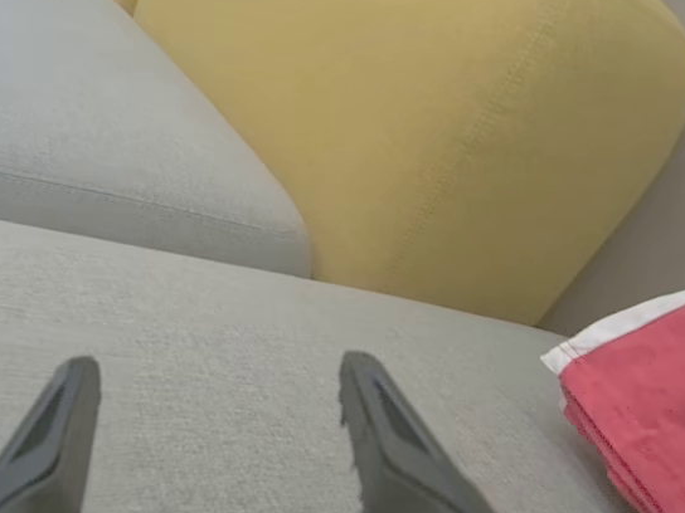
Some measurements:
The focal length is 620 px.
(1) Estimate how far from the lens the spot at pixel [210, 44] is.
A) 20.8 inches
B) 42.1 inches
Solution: B) 42.1 inches
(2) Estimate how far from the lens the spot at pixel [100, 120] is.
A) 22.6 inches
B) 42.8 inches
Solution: A) 22.6 inches
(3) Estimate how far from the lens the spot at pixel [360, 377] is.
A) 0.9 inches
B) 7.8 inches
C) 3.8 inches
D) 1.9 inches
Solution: C) 3.8 inches
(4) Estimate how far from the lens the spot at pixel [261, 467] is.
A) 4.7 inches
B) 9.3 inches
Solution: B) 9.3 inches
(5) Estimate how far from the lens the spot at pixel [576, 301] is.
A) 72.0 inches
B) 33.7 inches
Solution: B) 33.7 inches
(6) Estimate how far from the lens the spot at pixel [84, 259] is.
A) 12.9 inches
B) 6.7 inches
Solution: A) 12.9 inches
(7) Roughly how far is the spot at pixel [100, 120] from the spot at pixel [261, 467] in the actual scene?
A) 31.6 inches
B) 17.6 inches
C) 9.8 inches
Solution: B) 17.6 inches
